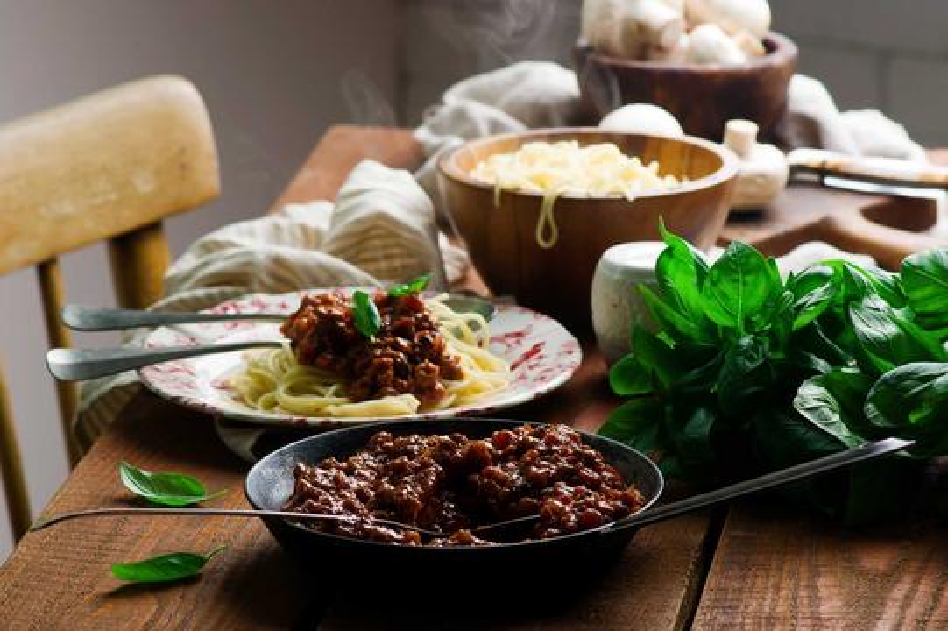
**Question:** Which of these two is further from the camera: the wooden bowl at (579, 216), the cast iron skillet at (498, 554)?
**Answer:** wooden bowl

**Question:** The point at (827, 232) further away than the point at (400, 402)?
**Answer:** yes

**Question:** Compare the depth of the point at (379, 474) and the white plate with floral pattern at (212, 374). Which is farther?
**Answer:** white plate with floral pattern at (212, 374)

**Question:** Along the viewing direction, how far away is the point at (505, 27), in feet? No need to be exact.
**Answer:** 7

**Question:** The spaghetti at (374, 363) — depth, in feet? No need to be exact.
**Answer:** 4

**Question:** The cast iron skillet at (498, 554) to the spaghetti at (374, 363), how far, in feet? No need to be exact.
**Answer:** 1

